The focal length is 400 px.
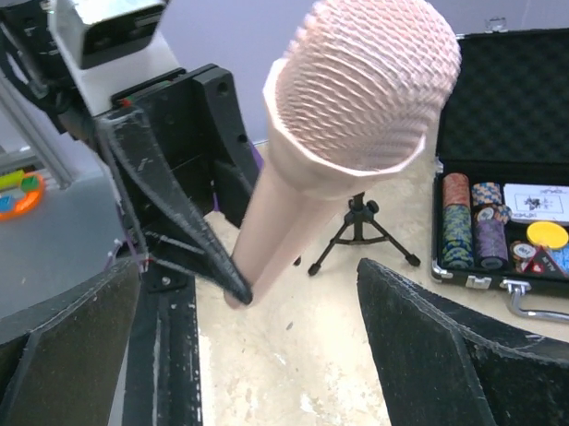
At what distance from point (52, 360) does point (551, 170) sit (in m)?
0.76

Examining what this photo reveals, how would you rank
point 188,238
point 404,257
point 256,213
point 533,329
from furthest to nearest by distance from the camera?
point 404,257 > point 533,329 > point 188,238 > point 256,213

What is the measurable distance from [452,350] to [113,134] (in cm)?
17.4

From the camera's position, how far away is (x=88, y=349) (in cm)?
10.0

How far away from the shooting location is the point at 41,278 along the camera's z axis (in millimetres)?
717

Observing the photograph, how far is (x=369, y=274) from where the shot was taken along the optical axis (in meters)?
0.14

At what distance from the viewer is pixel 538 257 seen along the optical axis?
588mm

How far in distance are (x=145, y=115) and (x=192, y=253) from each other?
0.08 meters

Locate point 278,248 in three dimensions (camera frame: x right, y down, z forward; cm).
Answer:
(-0.3, 1.6, 18.1)

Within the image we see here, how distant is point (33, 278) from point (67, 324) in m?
0.76

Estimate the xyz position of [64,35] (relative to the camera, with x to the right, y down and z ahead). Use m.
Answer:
(-0.105, -0.085, 0.182)

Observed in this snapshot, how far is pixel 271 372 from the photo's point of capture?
0.55 m

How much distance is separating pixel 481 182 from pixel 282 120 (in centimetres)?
65.8

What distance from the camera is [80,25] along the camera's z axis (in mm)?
165

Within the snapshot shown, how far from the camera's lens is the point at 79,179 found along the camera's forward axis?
897mm

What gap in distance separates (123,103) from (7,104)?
2.428 ft

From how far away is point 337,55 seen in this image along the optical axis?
10.3 centimetres

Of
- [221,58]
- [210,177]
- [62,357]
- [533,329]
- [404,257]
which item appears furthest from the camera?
[221,58]

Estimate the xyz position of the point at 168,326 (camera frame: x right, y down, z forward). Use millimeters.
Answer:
(-184, 180, 616)

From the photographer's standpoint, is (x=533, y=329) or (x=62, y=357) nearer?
(x=62, y=357)

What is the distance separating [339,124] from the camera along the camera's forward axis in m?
0.11

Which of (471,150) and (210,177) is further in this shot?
(471,150)

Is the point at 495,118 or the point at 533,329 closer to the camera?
the point at 533,329
